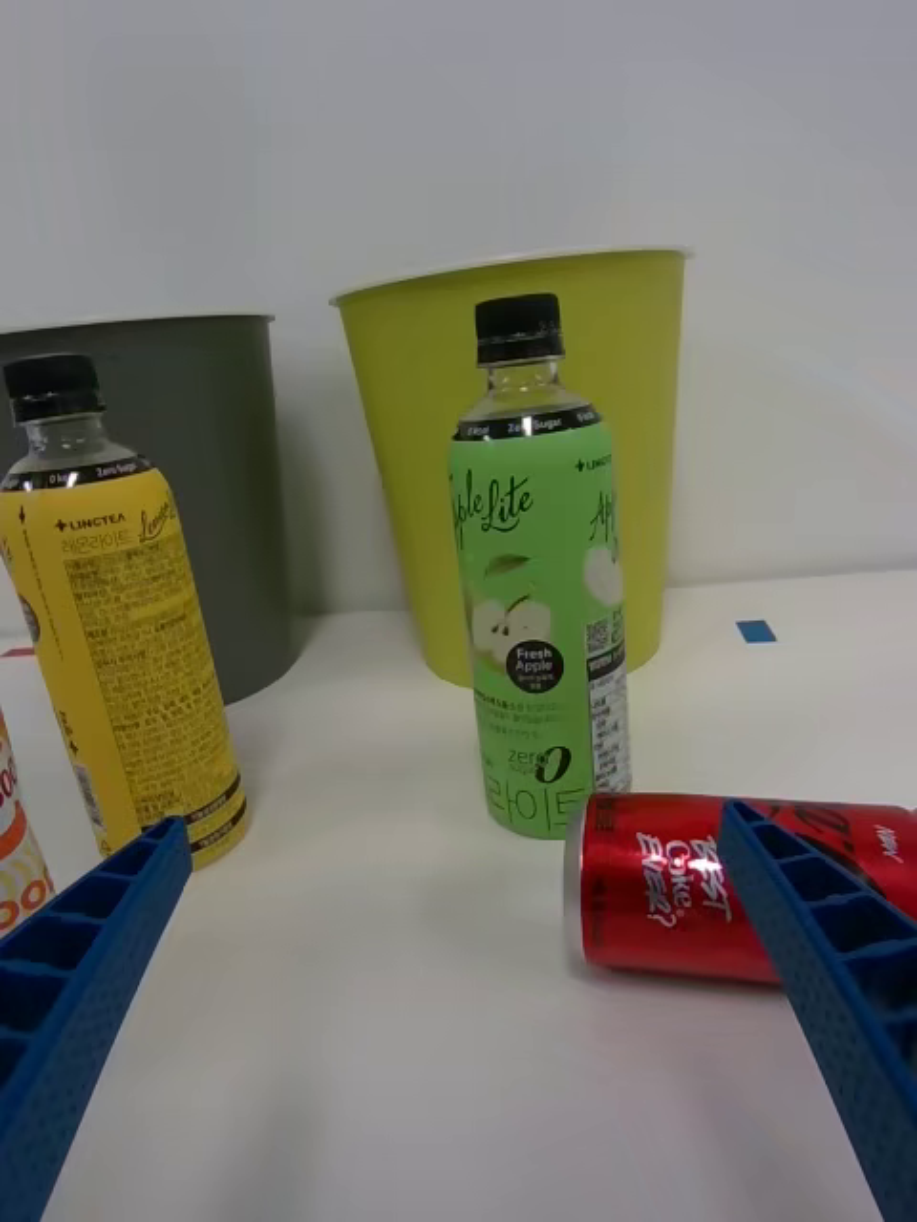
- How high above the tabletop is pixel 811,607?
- approx. 0.0 cm
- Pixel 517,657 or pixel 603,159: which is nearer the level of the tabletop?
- pixel 517,657
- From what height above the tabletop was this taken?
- approx. 19.3 cm
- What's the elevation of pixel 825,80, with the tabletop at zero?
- approx. 32.9 cm
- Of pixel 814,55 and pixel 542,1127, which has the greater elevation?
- pixel 814,55
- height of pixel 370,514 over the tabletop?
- approx. 8.0 cm
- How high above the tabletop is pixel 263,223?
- approx. 29.7 cm
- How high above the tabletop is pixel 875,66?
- approx. 33.2 cm
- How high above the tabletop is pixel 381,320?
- approx. 21.3 cm
